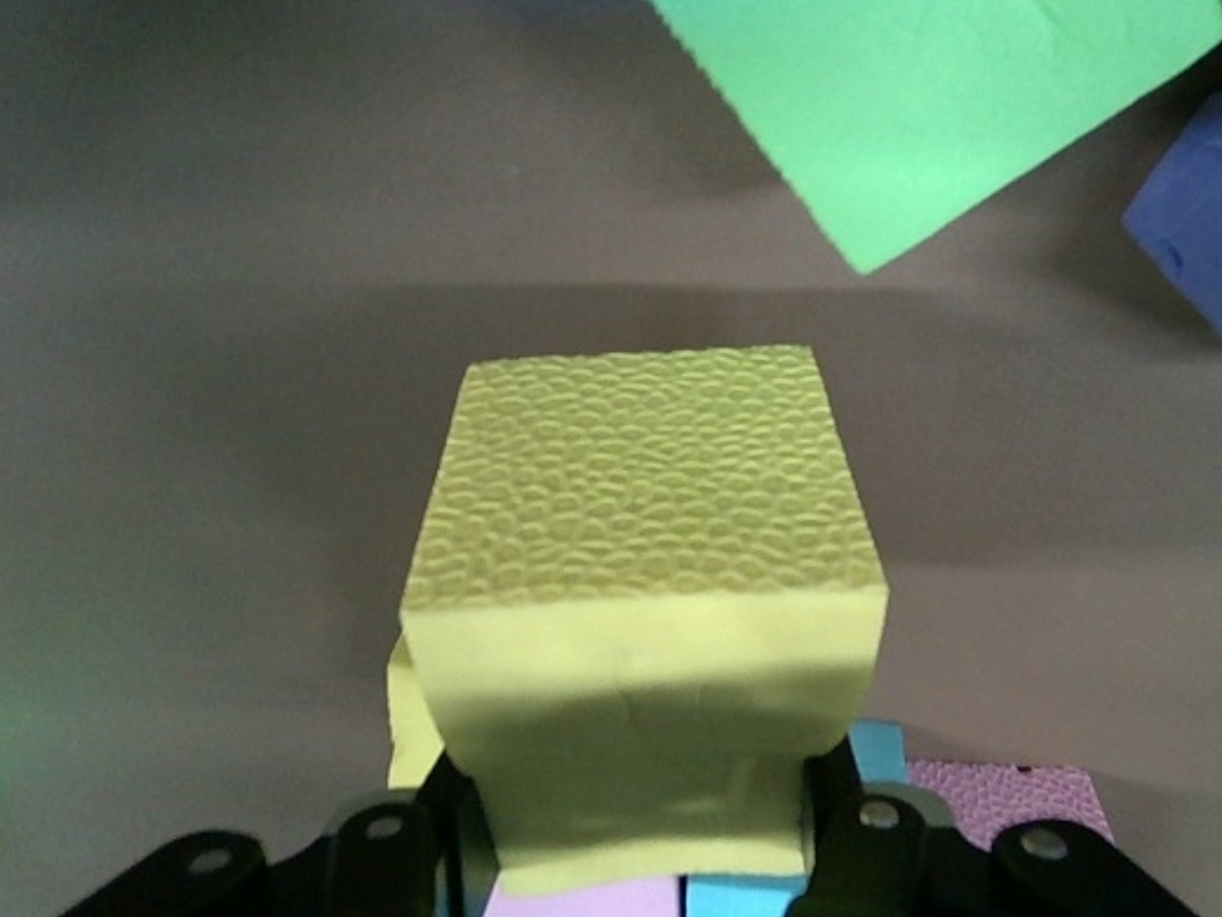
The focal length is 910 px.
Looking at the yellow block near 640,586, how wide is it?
approx. 57 mm

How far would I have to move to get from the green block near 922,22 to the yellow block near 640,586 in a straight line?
approx. 79 mm

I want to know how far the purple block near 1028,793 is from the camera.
approx. 277 mm

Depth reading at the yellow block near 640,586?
approx. 109 mm

